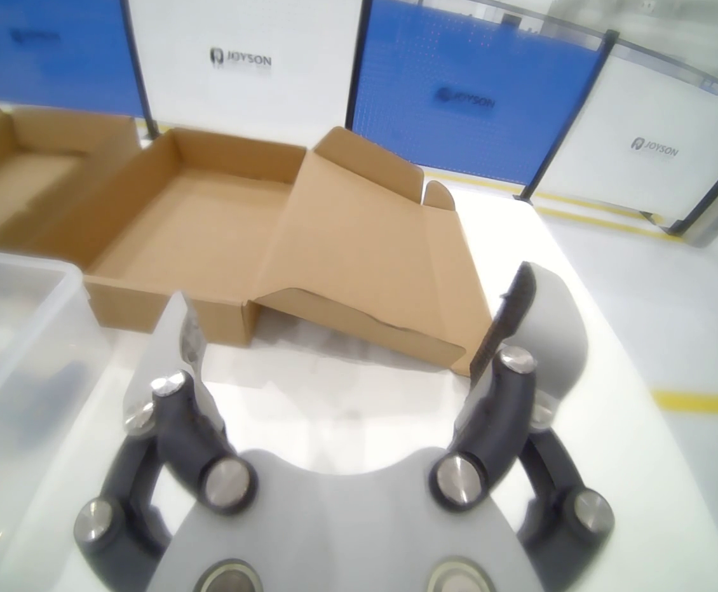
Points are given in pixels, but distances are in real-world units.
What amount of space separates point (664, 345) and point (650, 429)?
1996 millimetres

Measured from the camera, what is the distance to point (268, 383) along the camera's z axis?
278 mm

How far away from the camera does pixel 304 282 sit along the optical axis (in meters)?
0.285

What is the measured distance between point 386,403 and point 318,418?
6.3cm

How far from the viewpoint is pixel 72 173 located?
338 mm

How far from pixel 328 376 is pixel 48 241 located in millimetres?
302

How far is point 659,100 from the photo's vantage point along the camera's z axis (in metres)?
1.912

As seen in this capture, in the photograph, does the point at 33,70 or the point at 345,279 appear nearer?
the point at 345,279

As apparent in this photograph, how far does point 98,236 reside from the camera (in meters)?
0.329

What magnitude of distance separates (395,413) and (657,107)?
119.26 inches

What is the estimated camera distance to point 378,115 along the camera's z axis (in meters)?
2.036

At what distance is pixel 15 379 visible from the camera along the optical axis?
0.527 ft

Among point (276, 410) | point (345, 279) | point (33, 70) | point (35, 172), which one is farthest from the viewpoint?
point (33, 70)

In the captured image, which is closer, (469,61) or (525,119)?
(469,61)

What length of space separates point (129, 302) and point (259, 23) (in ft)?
7.201

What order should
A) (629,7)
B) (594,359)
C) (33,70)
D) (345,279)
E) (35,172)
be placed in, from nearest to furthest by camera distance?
(345,279), (594,359), (35,172), (629,7), (33,70)

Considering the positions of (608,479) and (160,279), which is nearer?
(608,479)

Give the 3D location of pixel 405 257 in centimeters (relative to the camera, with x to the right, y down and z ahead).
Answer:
(5.7, -4.8, 38.5)

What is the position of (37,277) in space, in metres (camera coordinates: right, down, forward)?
(-0.241, -0.012, 0.208)

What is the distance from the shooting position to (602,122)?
6.745 feet

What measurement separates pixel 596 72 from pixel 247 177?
99.17 inches

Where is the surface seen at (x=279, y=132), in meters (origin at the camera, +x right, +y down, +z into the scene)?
(-0.594, -1.205, 2.148)

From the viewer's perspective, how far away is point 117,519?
63 mm
